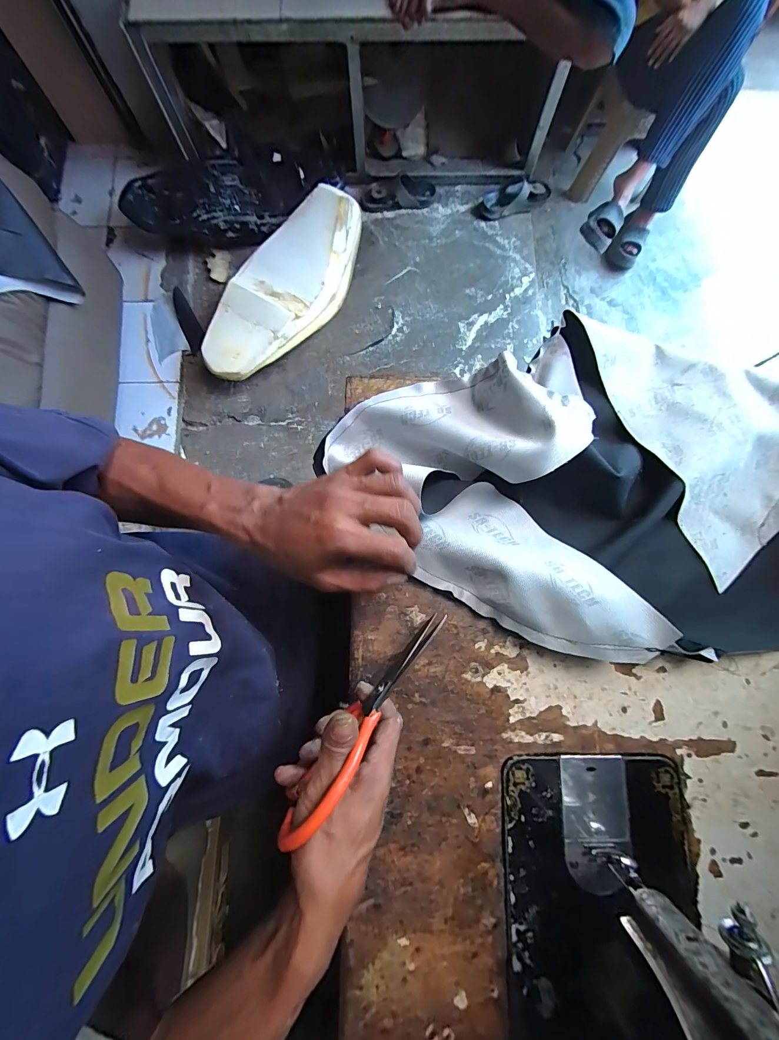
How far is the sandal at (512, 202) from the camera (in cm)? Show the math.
Opposite edges: (472, 213), (549, 187)
Physical size ≈ 28.9 cm
Apparent size = √((549 − 472)² + (213 − 187)²) = 81 px
Focal length ≈ 360 px
Depth = focal length × physical size / apparent size = 360 × 28.9 / 81 = 128.4 cm
